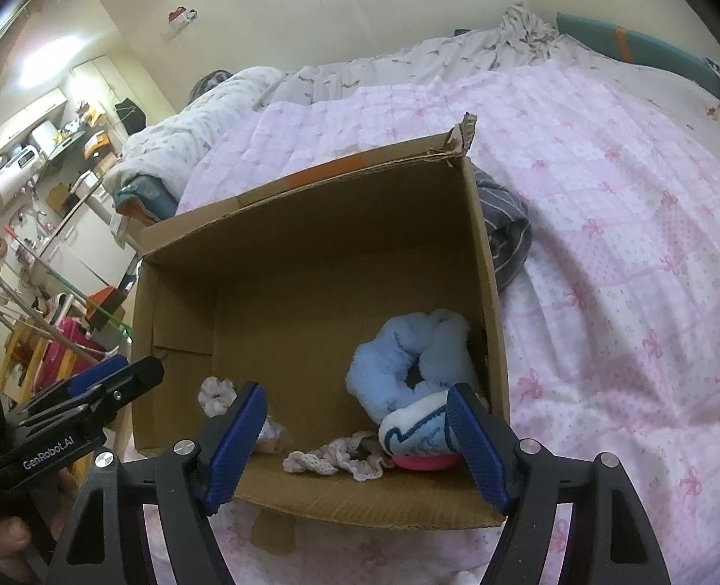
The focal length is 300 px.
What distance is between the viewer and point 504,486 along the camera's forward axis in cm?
6.0

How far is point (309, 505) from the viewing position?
132 millimetres

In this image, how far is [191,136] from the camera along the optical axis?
0.587 meters

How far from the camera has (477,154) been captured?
1.203 ft

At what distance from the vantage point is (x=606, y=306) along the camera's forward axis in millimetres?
185

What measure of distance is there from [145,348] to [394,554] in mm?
266

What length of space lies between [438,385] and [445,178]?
0.120m

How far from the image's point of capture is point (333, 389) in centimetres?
23.5

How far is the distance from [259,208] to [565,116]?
21.24 inches

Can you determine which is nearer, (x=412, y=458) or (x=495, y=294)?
(x=495, y=294)

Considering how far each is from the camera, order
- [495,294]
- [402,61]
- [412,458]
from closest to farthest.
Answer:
[495,294], [412,458], [402,61]

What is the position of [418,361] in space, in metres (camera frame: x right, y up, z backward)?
(0.039, -0.046, -0.194)

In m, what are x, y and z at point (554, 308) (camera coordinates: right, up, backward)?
(0.168, -0.012, -0.219)

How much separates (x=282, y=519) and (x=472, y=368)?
0.627ft

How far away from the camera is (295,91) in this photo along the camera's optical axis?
789mm

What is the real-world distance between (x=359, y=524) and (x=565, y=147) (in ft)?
1.590

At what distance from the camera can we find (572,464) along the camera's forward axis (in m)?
0.060

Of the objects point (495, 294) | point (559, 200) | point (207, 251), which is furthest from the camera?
point (559, 200)

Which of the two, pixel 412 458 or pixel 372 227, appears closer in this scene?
pixel 412 458

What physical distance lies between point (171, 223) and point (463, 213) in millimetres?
283

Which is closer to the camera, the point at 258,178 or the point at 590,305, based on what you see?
the point at 590,305

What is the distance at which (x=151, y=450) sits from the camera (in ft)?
0.612

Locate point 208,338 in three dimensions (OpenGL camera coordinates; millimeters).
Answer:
(-166, -49, -295)
